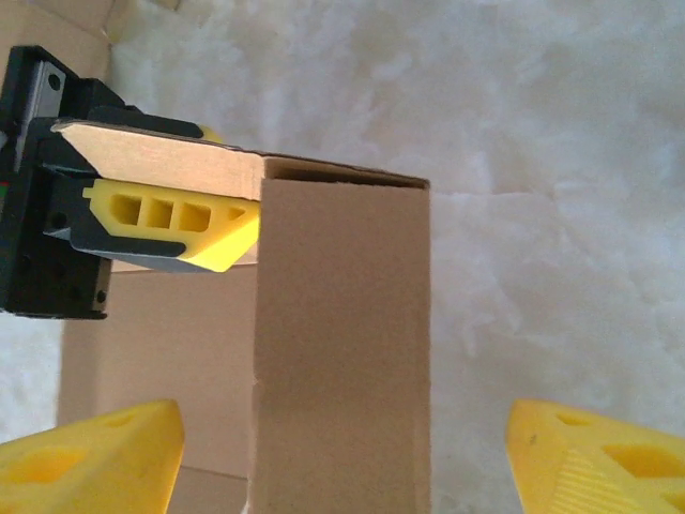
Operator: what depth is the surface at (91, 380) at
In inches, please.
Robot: approximately 13.5 in
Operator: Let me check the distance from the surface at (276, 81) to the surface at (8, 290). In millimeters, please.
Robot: approximately 222 mm
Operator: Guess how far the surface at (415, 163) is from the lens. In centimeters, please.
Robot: approximately 25.3 cm
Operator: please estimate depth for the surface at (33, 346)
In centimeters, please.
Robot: approximately 37.6 cm
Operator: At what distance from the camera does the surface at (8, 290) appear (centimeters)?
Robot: approximately 14.0 cm
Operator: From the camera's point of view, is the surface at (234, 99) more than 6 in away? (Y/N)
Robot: Y
